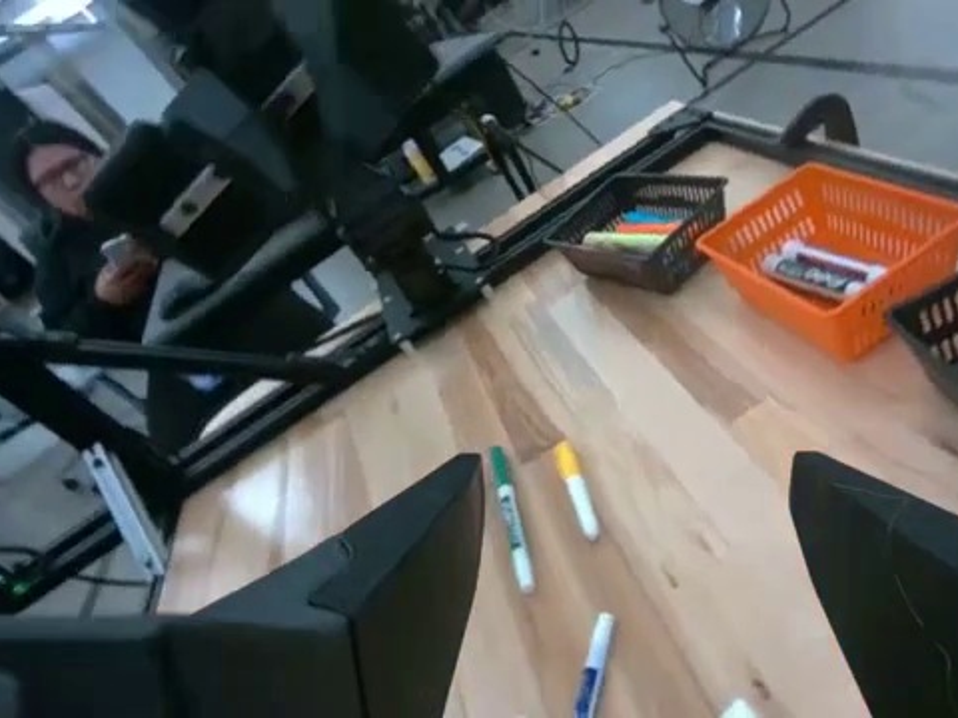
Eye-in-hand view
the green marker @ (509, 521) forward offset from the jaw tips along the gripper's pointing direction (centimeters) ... 27.8
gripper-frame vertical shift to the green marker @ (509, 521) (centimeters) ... 20.0 down
